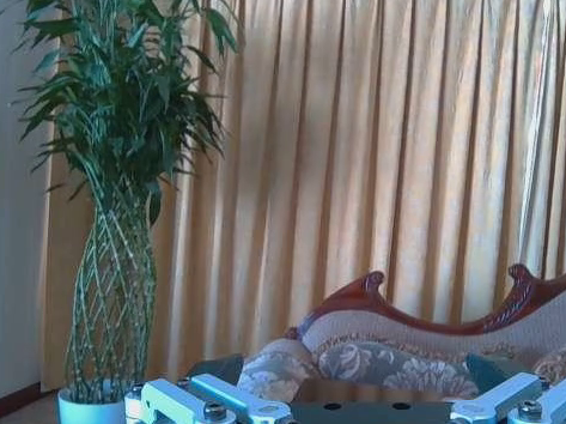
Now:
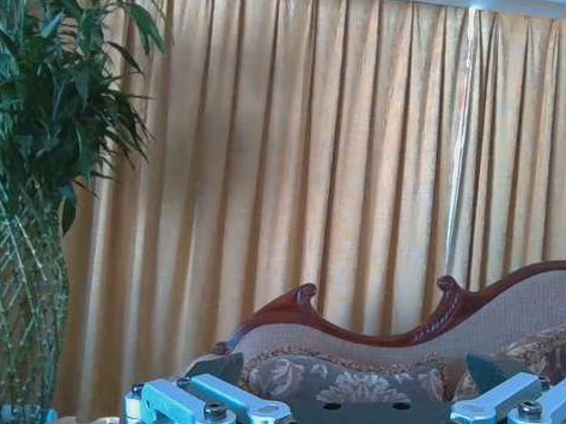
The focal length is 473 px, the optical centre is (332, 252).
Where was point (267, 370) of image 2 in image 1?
[336, 355]
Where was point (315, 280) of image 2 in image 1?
[384, 268]
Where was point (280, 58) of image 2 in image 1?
[348, 48]
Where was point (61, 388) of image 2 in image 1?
[152, 366]
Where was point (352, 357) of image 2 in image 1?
[419, 344]
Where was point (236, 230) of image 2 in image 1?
[307, 220]
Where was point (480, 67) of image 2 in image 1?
[557, 44]
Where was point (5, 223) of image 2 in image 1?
[102, 217]
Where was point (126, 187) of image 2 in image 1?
[205, 181]
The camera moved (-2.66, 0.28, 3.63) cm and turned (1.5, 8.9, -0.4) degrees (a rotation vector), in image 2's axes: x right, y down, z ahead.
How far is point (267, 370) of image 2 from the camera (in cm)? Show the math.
Same point in image 1: (336, 355)
Lens distortion: small
Without the rotation = (336, 355) rotated by (-1.5, -8.9, 0.4) degrees = (261, 369)
Shift in x = 261 - 267 = -6 px, too small to triangulate
Depth by eye ≈ 156.7 cm
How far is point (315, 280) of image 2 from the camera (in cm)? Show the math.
Same point in image 1: (384, 268)
Lens distortion: small
Without the rotation = (384, 268) rotated by (-1.5, -8.9, 0.4) degrees = (310, 280)
Shift in x = 310 - 315 = -5 px, too small to triangulate
Depth by eye ≈ 236.8 cm
